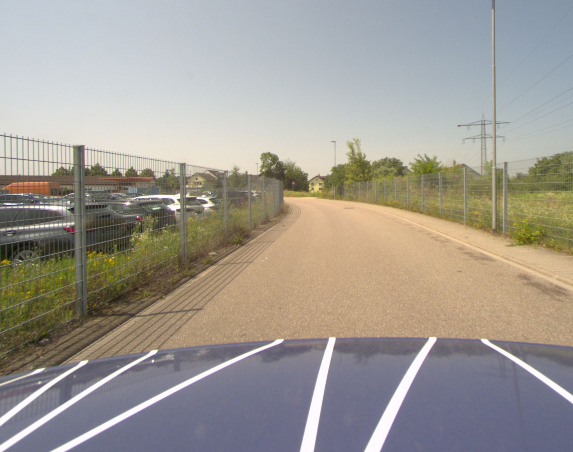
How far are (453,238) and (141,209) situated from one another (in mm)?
7954

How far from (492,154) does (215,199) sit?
788 centimetres

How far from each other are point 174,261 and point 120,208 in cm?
179

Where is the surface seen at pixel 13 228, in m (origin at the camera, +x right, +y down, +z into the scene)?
(-2.55, -0.01, 3.30)

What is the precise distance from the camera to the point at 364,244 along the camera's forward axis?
841cm

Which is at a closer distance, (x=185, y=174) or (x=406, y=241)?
(x=185, y=174)

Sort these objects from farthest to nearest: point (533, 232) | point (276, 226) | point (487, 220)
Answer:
point (276, 226)
point (487, 220)
point (533, 232)

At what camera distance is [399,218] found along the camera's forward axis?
14343mm

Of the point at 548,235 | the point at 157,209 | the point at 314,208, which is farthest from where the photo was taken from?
the point at 314,208

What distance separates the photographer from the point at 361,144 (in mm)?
32684

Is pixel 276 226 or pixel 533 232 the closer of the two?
pixel 533 232

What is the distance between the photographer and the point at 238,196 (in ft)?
32.6

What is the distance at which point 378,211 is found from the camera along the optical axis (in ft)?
60.5

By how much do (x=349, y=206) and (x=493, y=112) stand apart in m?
17.4

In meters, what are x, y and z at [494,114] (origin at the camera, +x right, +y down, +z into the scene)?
(6.02, -3.18, 7.49)

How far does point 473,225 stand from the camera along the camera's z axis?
9.60m

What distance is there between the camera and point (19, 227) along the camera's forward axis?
3.38 meters

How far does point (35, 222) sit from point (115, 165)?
1.35 m

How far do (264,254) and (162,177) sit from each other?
332cm

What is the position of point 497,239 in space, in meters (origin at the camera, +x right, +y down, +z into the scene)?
(5.88, 0.42, 7.56)

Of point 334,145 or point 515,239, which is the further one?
point 334,145

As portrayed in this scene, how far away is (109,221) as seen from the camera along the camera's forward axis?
4.56 meters

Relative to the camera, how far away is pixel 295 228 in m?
12.7
